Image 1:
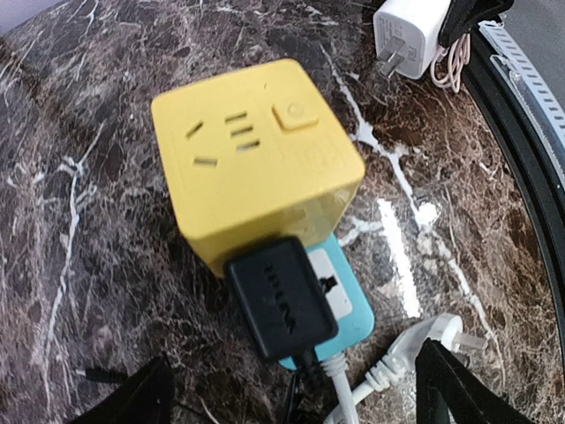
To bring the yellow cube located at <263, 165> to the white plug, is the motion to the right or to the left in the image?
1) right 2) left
1) right
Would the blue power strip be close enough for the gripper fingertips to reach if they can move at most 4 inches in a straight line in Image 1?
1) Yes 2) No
1) Yes
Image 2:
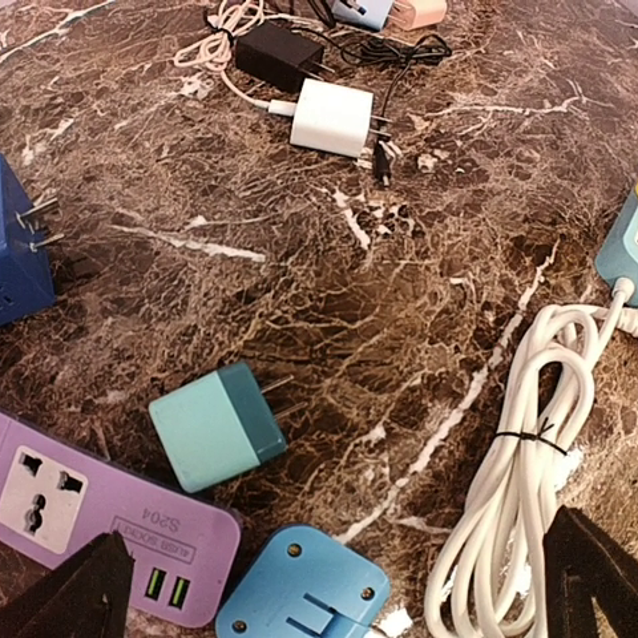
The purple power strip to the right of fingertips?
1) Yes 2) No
2) No
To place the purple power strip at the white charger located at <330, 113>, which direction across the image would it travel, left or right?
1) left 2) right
2) right
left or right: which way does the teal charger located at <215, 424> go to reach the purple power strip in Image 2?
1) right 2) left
2) left
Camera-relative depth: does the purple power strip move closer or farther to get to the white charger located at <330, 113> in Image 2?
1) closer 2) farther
2) farther
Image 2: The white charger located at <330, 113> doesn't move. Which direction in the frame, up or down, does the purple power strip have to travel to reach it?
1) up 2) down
1) up
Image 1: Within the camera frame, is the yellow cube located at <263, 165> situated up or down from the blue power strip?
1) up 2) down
1) up
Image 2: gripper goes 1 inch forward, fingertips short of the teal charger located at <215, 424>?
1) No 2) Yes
2) Yes
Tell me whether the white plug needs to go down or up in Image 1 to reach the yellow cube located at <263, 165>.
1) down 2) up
1) down
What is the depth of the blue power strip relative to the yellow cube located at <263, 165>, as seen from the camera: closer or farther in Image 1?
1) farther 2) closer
1) farther
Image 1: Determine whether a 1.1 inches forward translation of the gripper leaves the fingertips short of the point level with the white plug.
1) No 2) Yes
2) Yes
